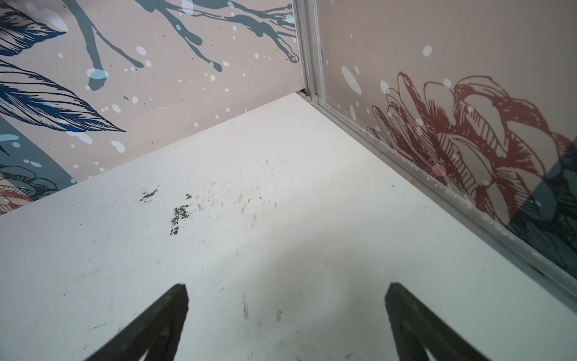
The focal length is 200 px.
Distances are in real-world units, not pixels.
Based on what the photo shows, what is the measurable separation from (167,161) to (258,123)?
190mm

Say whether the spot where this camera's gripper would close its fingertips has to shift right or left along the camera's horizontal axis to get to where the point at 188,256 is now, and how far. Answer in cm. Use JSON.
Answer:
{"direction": "left", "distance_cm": 11.7}

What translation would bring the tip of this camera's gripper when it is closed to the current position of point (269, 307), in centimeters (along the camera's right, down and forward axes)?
(-1.6, 5.9, 8.9)

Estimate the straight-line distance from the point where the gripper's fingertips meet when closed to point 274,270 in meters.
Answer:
0.118

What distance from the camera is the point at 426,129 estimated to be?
10.27 inches

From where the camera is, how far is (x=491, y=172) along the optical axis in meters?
0.211

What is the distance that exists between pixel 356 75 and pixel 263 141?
19.4 centimetres

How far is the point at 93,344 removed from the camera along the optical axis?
0.639 feet

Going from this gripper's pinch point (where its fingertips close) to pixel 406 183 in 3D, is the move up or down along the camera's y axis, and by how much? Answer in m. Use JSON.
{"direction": "up", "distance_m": 0.045}

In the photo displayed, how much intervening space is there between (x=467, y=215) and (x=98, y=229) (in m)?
0.512

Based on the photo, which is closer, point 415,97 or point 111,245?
point 415,97

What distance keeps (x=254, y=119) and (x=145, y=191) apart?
238 mm

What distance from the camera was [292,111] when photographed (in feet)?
1.392

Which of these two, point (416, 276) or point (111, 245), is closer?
point (416, 276)

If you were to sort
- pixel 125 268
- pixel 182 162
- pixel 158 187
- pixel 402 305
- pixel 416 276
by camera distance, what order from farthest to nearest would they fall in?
pixel 182 162 > pixel 158 187 > pixel 125 268 > pixel 416 276 > pixel 402 305

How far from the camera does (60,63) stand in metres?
0.344

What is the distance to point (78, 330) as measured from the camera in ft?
0.681

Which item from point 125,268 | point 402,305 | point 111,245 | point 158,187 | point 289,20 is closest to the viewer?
point 402,305

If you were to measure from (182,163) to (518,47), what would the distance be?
438 mm

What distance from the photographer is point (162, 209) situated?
305mm

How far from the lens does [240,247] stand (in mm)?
233

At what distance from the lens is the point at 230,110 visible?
486 mm

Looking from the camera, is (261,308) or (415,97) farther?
(415,97)

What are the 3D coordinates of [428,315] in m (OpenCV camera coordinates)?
(0.051, 0.046, 0.073)

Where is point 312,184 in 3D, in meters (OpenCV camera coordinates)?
(0.035, 0.008, 0.275)

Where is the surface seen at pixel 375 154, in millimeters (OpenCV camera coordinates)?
(126, -31, 287)

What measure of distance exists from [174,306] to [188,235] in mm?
194
